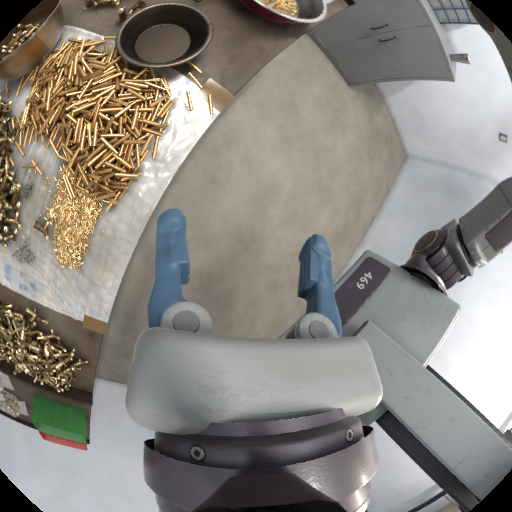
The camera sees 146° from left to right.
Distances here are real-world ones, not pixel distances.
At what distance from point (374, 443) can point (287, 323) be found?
2084 mm

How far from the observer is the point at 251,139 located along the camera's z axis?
3.442 ft

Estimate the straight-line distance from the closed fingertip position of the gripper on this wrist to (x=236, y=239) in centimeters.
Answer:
119.0

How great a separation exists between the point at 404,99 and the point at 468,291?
6.004ft

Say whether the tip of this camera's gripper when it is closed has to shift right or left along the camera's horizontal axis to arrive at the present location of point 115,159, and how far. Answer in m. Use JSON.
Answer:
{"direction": "left", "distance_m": 0.218}

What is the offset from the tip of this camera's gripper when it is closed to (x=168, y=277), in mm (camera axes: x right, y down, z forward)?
(-30, 22, -47)

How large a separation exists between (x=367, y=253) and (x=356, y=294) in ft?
0.276

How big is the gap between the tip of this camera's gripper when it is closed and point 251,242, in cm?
124.5

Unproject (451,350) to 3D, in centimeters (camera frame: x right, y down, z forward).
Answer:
(156.1, 75.4, 92.3)

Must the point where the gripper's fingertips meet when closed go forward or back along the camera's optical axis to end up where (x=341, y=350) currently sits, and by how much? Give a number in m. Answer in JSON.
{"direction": "back", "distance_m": 0.071}

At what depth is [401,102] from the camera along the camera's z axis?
1.177 metres

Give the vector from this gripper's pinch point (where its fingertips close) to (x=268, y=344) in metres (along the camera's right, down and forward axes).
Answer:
(0.009, 0.036, -0.073)

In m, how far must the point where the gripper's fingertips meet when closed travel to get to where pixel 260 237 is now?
1.263

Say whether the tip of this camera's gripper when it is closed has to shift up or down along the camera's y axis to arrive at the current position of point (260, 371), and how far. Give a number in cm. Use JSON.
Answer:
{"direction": "down", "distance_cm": 4.1}

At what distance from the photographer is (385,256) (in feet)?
5.644

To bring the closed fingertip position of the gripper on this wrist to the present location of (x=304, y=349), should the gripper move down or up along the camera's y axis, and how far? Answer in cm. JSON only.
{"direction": "down", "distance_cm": 3.9}

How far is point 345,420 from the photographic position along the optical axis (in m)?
0.034

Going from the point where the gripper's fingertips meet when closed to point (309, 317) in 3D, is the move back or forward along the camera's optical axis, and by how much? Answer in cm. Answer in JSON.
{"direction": "back", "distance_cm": 4.6}

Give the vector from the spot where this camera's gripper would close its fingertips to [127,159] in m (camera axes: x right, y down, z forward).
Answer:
(-0.200, -0.141, 0.127)

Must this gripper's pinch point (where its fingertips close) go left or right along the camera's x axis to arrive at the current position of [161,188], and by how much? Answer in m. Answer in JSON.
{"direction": "left", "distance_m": 0.161}
